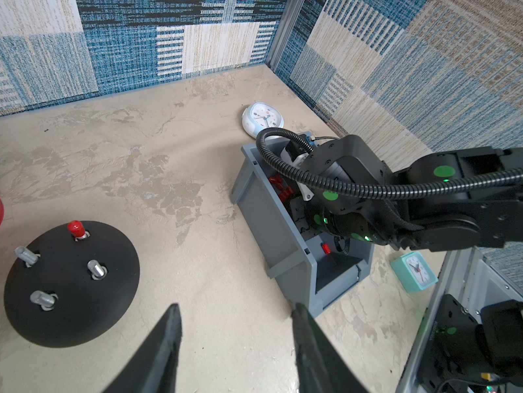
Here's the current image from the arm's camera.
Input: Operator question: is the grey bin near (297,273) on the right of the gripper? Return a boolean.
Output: True
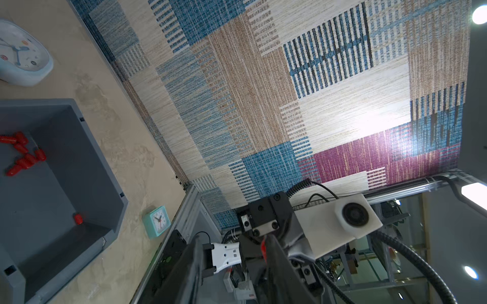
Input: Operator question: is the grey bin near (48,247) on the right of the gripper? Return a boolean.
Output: False
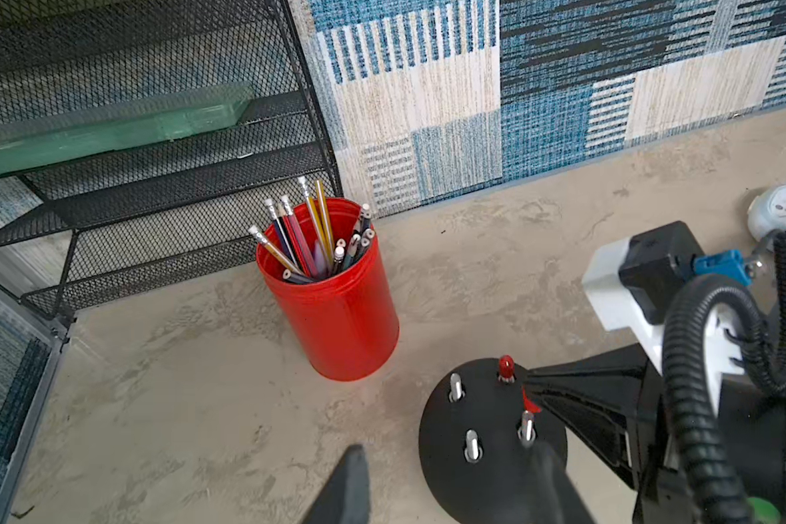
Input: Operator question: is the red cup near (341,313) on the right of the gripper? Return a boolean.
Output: False
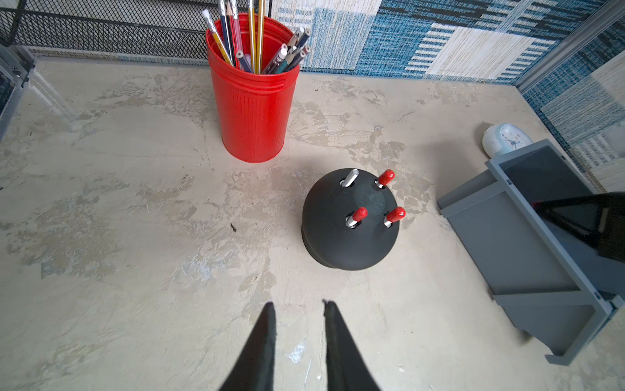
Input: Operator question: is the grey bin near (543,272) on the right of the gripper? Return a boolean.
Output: True
